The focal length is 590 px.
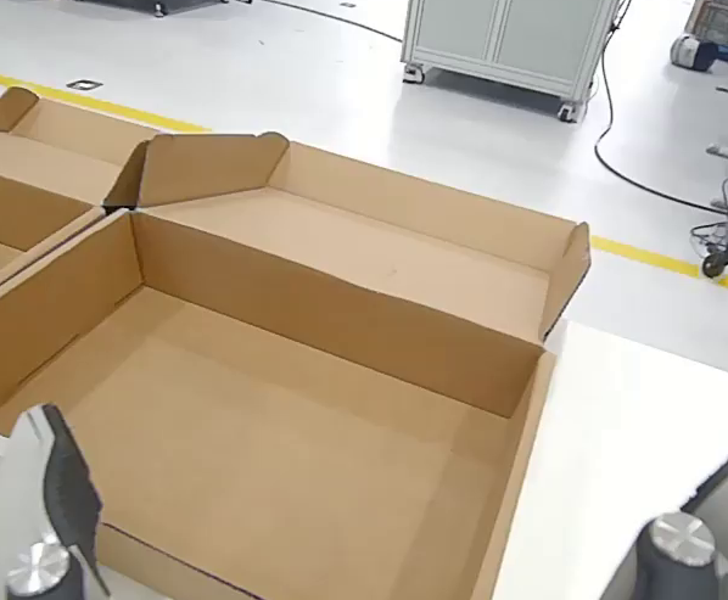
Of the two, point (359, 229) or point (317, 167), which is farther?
point (317, 167)

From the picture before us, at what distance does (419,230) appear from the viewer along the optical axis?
0.58 m

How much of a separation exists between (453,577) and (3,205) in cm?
44.1

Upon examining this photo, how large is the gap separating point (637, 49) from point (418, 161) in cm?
259.5

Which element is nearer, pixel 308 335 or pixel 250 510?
pixel 250 510

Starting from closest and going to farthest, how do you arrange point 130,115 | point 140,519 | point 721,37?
point 140,519 → point 130,115 → point 721,37

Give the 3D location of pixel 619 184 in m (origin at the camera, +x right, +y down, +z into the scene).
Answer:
(0.946, -0.439, 2.201)

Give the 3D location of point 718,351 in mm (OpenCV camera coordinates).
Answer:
(903, 126, 1440)

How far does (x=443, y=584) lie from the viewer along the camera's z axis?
298mm

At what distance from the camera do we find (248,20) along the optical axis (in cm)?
357.6

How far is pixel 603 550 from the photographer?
321mm

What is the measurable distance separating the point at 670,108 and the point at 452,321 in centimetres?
315.0

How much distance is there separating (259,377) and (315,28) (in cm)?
361.1

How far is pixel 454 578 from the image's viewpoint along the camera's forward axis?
0.991 feet

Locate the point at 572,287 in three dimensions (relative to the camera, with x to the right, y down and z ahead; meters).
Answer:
(0.130, -0.008, 0.369)

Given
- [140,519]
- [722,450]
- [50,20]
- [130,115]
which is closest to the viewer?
[140,519]

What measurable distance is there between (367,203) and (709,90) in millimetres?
3553

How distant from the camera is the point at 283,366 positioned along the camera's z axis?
418 mm

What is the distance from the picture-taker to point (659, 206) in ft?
6.88

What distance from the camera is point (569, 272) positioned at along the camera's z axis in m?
0.43

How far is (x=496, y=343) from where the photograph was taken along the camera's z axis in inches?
14.76

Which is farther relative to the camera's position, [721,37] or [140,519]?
[721,37]

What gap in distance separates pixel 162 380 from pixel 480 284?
0.802 feet
